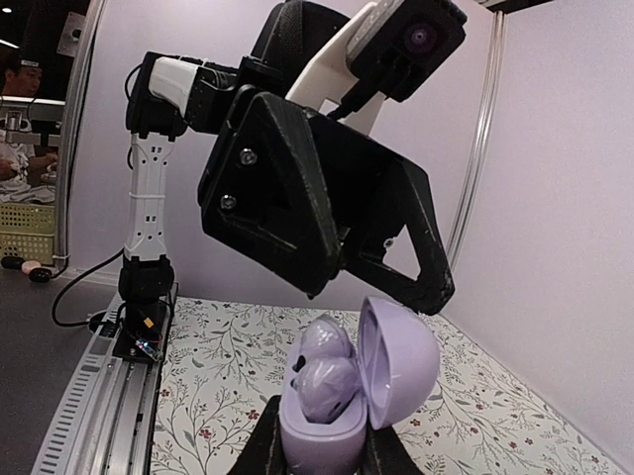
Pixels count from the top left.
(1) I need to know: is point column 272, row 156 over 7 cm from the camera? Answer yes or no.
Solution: Yes
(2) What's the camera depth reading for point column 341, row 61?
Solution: The depth is 14.6 cm.
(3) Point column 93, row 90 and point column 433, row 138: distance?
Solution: It's about 83.5 cm.
